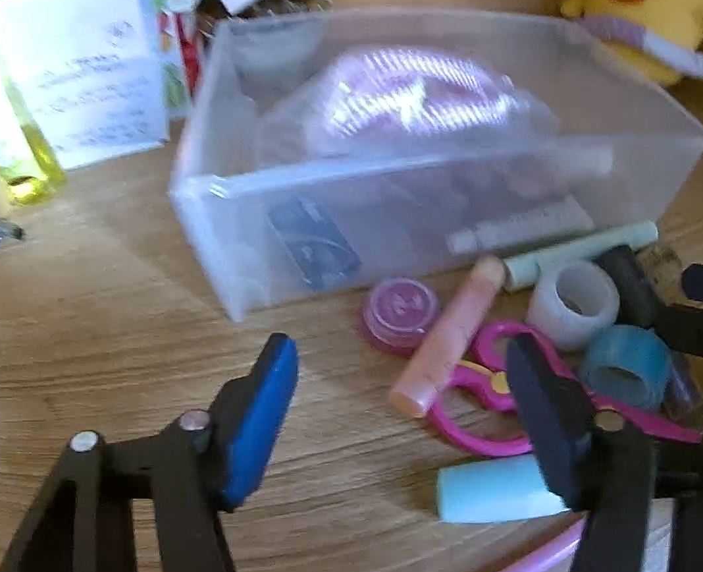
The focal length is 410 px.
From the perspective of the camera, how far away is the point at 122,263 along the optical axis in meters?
0.20

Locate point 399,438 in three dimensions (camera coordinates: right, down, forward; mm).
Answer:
(17, 59, 146)

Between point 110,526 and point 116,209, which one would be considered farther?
point 116,209

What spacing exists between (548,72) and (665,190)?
5.88 inches

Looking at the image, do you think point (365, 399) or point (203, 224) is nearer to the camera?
point (203, 224)

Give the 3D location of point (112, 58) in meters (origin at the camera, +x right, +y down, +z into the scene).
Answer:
(-0.153, -0.131, 0.189)

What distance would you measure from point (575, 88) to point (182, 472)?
0.32 metres

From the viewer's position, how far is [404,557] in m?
0.12

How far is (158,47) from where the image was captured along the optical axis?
22.2 cm

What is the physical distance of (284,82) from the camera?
0.790 feet

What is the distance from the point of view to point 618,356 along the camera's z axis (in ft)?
0.41

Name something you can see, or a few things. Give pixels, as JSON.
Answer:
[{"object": "clear bin", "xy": [244, 215]}]

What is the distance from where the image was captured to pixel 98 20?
0.535ft

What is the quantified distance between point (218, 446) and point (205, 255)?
0.261 feet

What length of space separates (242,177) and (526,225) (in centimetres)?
12.8

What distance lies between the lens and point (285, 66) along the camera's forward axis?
0.759 feet

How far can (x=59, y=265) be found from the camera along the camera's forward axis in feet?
0.64

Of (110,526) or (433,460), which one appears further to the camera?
(433,460)
